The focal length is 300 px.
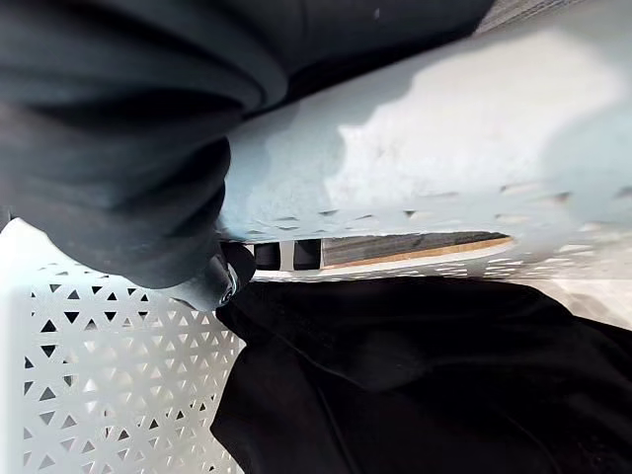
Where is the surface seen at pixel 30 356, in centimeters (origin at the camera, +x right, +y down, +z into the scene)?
(-12.1, 4.7, 12.8)

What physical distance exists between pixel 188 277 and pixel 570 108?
83 millimetres

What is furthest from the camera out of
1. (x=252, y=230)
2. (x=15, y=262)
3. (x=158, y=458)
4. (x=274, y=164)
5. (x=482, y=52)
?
(x=158, y=458)

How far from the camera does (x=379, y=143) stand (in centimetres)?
5.8

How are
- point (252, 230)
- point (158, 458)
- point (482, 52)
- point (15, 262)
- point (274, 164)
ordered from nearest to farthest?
point (482, 52) → point (274, 164) → point (252, 230) → point (15, 262) → point (158, 458)

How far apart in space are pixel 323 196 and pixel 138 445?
19.1cm

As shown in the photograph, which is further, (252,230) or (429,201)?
(252,230)

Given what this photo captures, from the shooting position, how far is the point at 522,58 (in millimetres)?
45

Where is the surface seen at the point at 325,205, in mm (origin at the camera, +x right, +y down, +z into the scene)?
(4, -10, 72)

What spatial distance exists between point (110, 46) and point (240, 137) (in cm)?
3.7

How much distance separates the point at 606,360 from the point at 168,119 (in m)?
0.226

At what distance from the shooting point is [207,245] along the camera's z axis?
2.84 inches

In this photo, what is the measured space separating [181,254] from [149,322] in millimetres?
137

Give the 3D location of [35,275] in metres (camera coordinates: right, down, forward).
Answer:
(-0.122, 0.012, 0.131)

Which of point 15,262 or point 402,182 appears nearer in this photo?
point 402,182

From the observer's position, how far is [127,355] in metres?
0.166

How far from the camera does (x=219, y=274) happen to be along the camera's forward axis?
0.092 m

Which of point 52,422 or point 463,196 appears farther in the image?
point 52,422

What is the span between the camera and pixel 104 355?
0.509 ft

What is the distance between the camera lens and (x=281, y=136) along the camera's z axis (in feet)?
0.211

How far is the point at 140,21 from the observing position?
0.030 meters

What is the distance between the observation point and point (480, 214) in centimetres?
6.9

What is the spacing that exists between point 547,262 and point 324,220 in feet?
0.352
